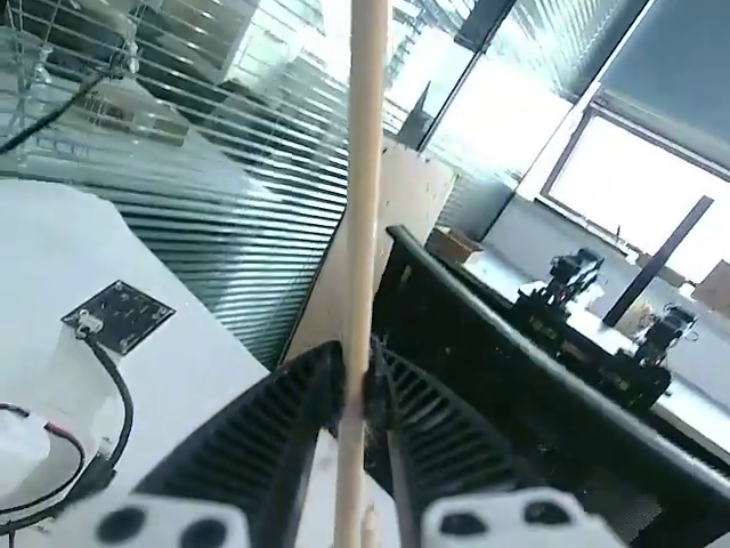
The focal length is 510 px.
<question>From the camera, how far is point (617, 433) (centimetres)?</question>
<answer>about 47.7 cm</answer>
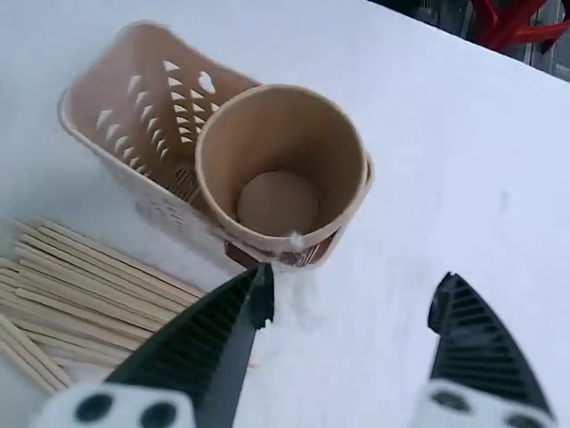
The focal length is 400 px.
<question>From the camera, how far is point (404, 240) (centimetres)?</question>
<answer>about 38.2 cm</answer>
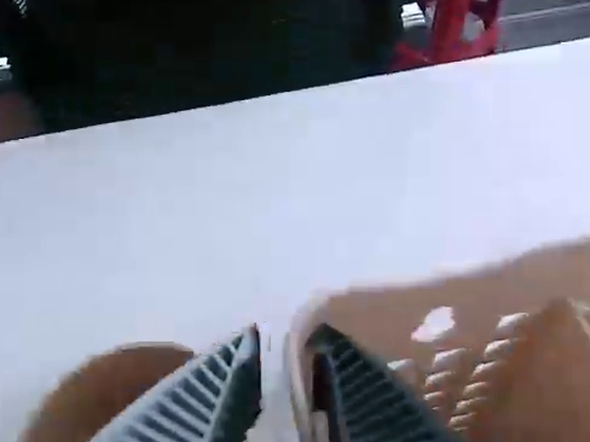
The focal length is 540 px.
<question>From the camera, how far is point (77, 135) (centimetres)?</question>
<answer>about 36.1 cm</answer>
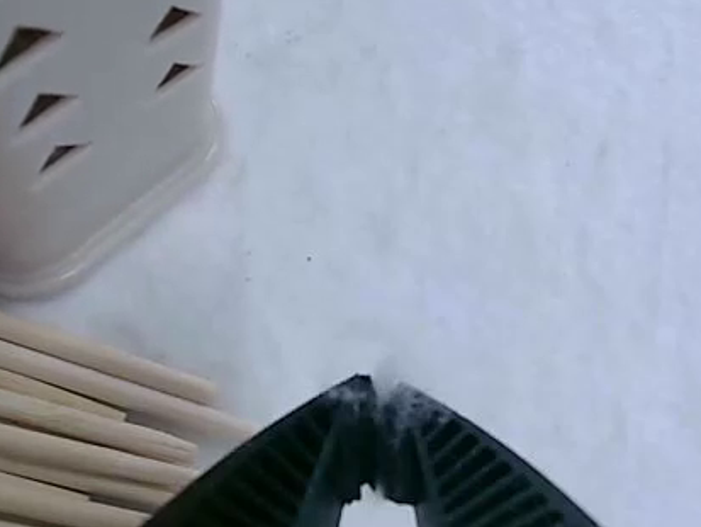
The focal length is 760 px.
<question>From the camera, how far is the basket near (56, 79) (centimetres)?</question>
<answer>about 12.5 cm</answer>
